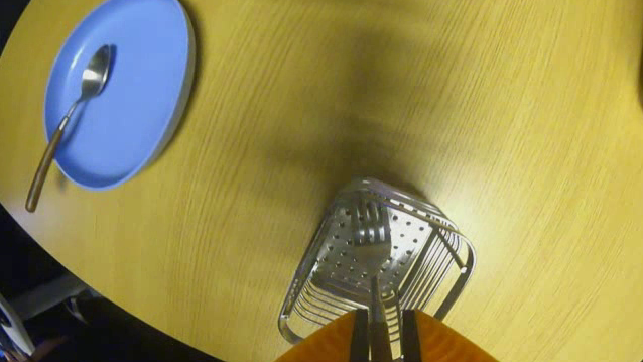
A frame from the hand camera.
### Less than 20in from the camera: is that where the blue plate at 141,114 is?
Yes

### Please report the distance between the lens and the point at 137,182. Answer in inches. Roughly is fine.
It's about 12in away.

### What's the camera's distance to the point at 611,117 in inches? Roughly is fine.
Roughly 8in from the viewpoint.

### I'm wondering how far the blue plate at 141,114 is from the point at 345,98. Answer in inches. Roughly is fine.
approx 8in

